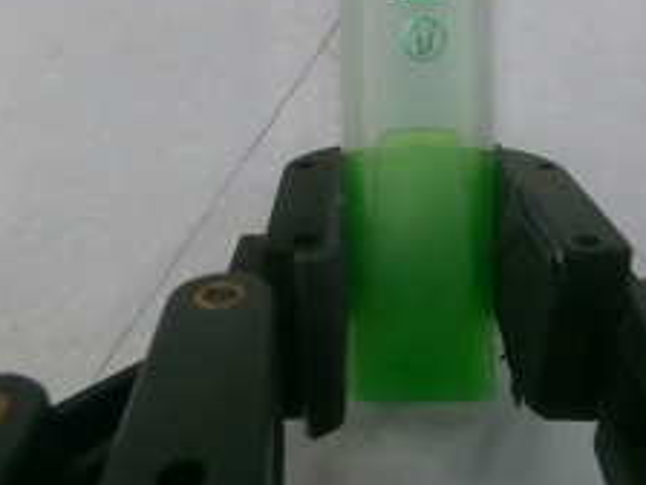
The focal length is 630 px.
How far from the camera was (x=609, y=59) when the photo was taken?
107 millimetres

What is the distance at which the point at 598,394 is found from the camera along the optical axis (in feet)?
0.265

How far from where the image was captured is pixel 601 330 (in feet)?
0.251

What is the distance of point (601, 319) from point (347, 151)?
0.145 feet

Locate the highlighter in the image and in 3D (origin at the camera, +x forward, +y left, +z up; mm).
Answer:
[419,90], at (94, -15, 23)

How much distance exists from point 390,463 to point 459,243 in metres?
0.042

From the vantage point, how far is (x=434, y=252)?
3.55 inches

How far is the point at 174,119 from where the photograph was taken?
0.116 metres

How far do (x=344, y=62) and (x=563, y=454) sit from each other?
7.6cm

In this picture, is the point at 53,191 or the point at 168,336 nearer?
the point at 168,336

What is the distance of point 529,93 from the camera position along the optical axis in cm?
10.8

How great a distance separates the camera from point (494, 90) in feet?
0.358

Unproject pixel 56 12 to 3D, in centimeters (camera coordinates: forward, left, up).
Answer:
(12.0, 4.8, 4.2)

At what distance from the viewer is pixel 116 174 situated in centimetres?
11.6

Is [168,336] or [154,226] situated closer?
[168,336]

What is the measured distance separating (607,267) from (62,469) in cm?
6.6

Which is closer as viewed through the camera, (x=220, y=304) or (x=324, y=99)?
(x=220, y=304)

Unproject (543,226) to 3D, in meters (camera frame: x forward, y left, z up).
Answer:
(0.078, -0.028, 0.002)
